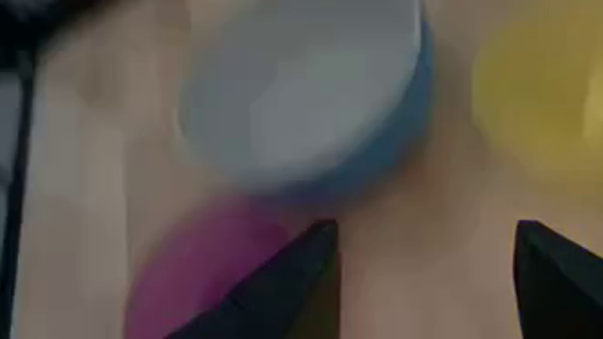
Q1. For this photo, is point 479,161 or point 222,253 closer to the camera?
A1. Comparing point 479,161 with point 222,253, the nearer to the camera is point 479,161.

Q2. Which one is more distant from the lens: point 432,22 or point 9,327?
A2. Between point 432,22 and point 9,327, the more distant from the lens is point 9,327.

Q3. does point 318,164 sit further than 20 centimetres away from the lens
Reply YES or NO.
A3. YES

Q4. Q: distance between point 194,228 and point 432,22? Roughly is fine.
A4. The real-world distance between point 194,228 and point 432,22 is approximately 22 centimetres.

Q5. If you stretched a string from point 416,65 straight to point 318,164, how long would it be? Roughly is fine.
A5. The vector from point 416,65 to point 318,164 has a length of 7 centimetres.

